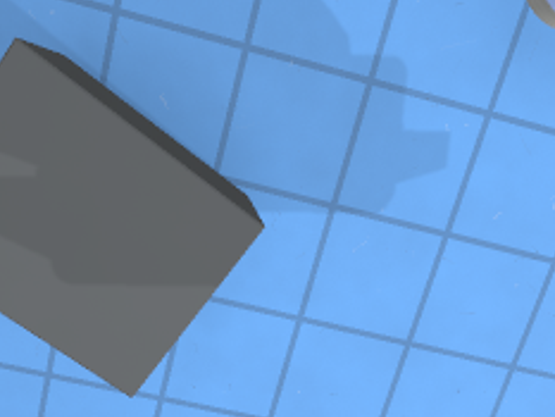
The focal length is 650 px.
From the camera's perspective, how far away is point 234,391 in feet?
1.04

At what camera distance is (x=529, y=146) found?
1.036 ft

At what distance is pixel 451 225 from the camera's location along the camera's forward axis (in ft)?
1.04

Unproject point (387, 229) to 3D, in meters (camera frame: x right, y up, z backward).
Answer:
(0.051, -0.011, -0.314)

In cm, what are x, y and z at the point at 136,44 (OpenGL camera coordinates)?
(-6.1, 6.9, -28.8)

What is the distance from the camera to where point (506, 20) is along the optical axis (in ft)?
1.00

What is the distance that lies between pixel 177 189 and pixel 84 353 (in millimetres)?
68

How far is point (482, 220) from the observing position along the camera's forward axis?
319mm

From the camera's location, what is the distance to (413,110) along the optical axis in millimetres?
307

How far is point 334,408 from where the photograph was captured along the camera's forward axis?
0.33 m

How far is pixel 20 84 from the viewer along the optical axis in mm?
208

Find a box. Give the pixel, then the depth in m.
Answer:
(77,218), 0.216 m
